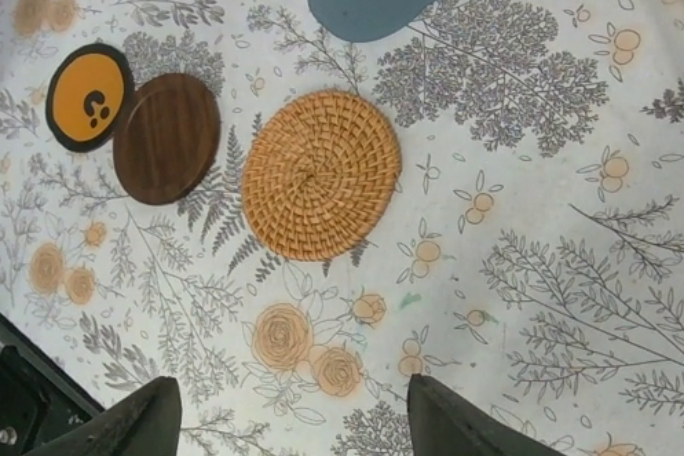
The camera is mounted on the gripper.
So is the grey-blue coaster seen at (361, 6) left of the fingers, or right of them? My answer: right.
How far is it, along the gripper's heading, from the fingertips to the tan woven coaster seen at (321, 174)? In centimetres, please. 19.8 cm.
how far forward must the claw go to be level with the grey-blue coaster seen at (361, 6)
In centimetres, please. Around 27.4 cm forward.
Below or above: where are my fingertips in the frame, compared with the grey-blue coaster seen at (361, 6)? The fingertips appear below the grey-blue coaster seen at (361, 6) in the frame.
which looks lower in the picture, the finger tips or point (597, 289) The finger tips are lower in the picture.
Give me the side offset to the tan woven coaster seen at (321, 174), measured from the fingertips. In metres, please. 0.015 m to the right, roughly.
